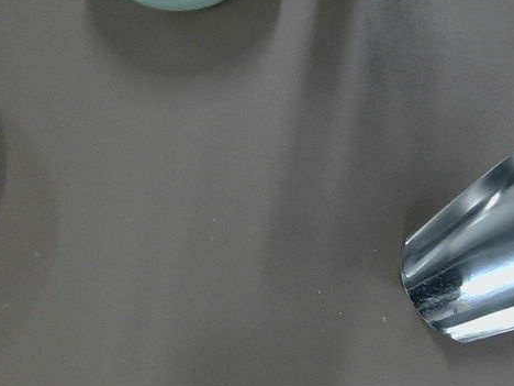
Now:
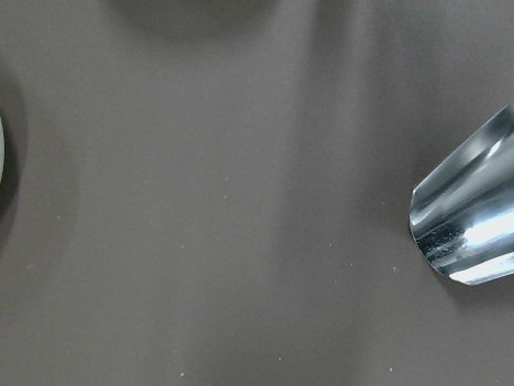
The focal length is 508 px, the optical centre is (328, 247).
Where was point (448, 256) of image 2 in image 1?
[439, 309]
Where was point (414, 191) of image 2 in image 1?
[410, 239]
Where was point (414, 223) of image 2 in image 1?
[407, 273]
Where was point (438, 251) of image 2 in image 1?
[429, 302]
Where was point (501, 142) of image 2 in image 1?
[499, 194]
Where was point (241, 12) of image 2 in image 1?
[233, 47]
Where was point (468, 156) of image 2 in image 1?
[467, 205]
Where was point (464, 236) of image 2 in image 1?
[456, 289]
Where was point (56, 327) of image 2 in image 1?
[31, 369]
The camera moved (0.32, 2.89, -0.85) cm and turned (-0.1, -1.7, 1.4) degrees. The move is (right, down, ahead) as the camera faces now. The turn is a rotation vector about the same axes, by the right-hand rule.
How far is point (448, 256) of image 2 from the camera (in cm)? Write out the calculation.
Match in image 1: (439, 309)
Lens distortion: small
Without the rotation = (439, 309) rotated by (0.1, 1.7, -1.4) degrees = (456, 306)
Parallax in y = 306 − 256 = 50 px
Pixels from centre = 306 − 247 = 59 px
Depth = (focal length × move down − pixels from centre × move ahead) / parallax = (508 × 2.89 − 59 × (-0.85)) / 50 = (1468.12 − (-50.15)) / 50 = 1518.27 / 50 = 30.4 cm
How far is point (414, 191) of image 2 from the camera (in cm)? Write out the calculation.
Match in image 1: (410, 239)
Lens distortion: small
Without the rotation = (410, 239) rotated by (0.1, 1.7, -1.4) degrees = (425, 236)
Parallax in y = 236 − 191 = 45 px
Pixels from centre = 236 − 247 = -11 px
Depth = (focal length × move down − pixels from centre × move ahead) / parallax = (508 × 2.89 − (-11) × (-0.85)) / 45 = (1468.12 − 9.35) / 45 = 1458.77 / 45 = 32.4 cm
